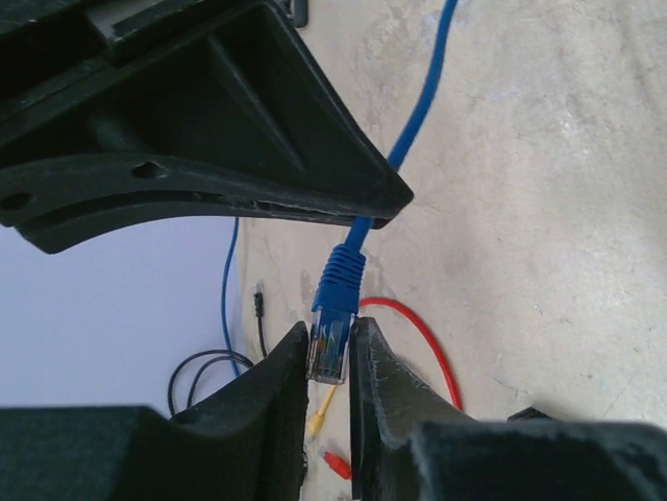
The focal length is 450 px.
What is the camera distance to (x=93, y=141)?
12.7cm

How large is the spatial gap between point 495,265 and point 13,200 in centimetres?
27.5

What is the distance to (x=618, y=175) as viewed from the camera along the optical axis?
0.802 ft

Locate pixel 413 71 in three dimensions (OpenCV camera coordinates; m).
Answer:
(0.069, -0.153, 0.381)

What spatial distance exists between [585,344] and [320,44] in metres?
0.410

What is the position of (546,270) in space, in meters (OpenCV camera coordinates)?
(0.137, 0.013, 0.279)

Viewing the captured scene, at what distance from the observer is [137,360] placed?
0.582m

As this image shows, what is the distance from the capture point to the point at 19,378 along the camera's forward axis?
515 mm

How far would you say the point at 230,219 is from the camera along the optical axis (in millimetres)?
692

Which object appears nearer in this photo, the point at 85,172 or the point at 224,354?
the point at 85,172

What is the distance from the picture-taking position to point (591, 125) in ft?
0.845

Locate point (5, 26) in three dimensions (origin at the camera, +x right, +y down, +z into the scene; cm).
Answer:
(-7.9, -5.4, 11.3)

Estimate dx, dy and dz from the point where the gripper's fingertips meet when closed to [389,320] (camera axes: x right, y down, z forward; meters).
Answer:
(0.049, 0.038, 0.251)

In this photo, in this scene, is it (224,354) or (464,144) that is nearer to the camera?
(464,144)

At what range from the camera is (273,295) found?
58.0 cm

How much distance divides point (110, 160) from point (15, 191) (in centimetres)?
2.4

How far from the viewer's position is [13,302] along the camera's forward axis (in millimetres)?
529

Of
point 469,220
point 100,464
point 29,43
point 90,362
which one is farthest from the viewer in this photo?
point 90,362

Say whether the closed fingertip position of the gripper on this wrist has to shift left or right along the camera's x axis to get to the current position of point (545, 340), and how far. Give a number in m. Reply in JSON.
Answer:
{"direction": "right", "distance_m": 0.135}

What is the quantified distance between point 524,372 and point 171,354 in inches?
18.45

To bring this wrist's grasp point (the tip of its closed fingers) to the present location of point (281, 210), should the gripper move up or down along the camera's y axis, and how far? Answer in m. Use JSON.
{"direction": "up", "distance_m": 0.039}

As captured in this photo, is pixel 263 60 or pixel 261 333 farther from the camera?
pixel 261 333

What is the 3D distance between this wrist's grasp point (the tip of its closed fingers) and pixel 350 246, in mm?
27

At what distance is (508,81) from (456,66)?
52 mm

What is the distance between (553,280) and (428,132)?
159 mm

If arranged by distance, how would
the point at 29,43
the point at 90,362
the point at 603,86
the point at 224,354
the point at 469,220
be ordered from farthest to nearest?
the point at 224,354 → the point at 90,362 → the point at 469,220 → the point at 603,86 → the point at 29,43

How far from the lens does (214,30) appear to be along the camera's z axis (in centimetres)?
13.3
